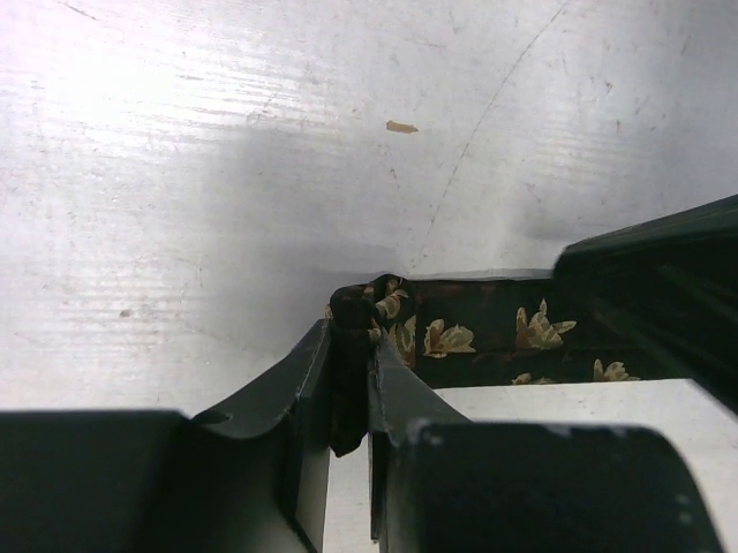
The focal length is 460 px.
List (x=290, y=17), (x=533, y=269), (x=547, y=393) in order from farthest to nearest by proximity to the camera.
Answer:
(x=547, y=393) > (x=533, y=269) > (x=290, y=17)

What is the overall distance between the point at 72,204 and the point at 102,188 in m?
0.011

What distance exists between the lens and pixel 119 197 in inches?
6.12

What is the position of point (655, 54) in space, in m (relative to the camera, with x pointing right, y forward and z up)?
(0.121, 0.187, 0.095)

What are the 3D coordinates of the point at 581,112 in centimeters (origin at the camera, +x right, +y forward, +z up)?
(8.9, 18.6, 7.0)

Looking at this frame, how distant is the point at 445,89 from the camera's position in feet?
0.562

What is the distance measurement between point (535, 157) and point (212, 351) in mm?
153

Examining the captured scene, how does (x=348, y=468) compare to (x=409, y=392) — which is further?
(x=348, y=468)

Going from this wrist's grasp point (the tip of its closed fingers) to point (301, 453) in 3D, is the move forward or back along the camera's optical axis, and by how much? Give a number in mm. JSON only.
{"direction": "back", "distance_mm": 69}

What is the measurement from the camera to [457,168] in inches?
7.11

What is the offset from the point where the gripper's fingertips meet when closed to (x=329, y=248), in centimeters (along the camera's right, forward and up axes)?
(-1.0, 2.8, 3.0)

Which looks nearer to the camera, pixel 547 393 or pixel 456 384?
pixel 456 384

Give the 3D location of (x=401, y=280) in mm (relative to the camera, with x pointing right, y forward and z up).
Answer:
(14, 178, 0)

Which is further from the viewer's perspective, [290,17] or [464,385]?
[464,385]

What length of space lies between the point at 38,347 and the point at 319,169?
121 mm

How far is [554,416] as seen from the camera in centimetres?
22.6

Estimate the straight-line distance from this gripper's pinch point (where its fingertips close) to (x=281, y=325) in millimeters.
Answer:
43

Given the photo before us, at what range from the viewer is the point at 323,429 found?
0.114 meters

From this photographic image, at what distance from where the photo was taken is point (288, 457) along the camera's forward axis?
0.069 m

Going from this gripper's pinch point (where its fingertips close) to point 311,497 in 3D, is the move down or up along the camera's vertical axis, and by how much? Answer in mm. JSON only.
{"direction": "down", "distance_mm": 28}

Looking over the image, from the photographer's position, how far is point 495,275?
0.197m

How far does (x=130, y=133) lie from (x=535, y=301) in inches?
6.43

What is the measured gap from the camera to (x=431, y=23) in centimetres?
16.4

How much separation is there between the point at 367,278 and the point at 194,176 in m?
0.075

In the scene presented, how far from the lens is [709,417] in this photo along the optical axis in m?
0.252

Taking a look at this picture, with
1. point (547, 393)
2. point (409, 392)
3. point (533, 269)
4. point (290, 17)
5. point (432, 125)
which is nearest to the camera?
point (409, 392)

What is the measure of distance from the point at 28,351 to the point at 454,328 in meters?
0.159
